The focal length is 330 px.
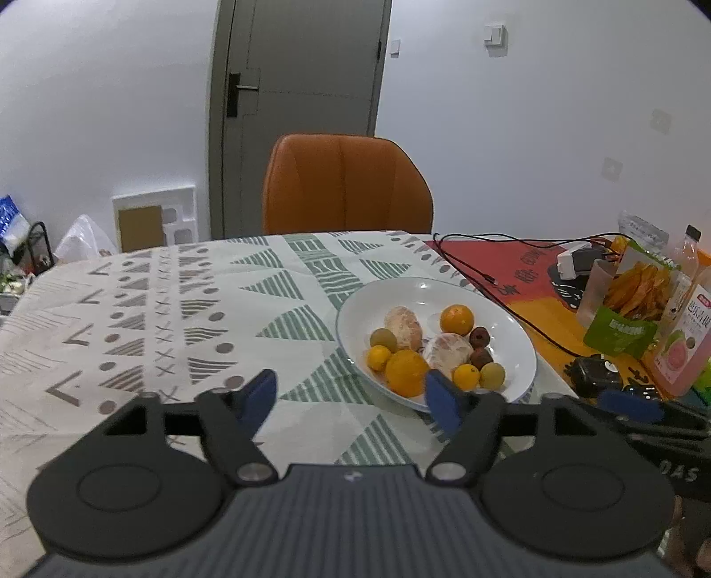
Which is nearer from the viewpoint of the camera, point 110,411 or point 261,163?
point 110,411

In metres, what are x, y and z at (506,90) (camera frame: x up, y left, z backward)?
(0.682, -0.509, -0.849)

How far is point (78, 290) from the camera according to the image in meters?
0.354

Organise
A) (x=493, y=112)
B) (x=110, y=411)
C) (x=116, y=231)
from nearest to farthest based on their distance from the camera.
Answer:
1. (x=110, y=411)
2. (x=493, y=112)
3. (x=116, y=231)

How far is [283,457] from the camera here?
0.222 m

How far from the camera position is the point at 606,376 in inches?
11.82

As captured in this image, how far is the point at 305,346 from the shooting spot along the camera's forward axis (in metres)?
0.326

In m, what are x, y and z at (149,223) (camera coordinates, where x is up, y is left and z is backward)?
(0.370, 1.030, -1.419)

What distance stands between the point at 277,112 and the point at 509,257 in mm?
1373

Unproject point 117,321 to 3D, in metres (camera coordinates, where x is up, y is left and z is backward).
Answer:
(-0.028, 0.272, -0.313)

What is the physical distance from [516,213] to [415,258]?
24.84 inches

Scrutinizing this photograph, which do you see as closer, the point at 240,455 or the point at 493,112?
the point at 240,455

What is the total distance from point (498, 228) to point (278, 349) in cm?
95.6

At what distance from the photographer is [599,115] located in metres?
0.577

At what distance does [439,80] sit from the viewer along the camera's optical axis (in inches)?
44.61

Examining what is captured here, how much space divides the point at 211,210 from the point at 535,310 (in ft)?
5.230

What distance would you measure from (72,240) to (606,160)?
80.08 inches

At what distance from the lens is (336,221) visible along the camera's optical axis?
84.4cm

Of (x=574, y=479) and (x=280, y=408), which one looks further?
(x=280, y=408)

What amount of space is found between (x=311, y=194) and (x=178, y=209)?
108.7 cm

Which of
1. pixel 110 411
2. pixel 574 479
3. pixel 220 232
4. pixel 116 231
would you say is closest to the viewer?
pixel 574 479

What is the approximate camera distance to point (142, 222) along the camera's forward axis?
4.591 feet

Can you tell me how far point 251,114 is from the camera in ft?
4.612
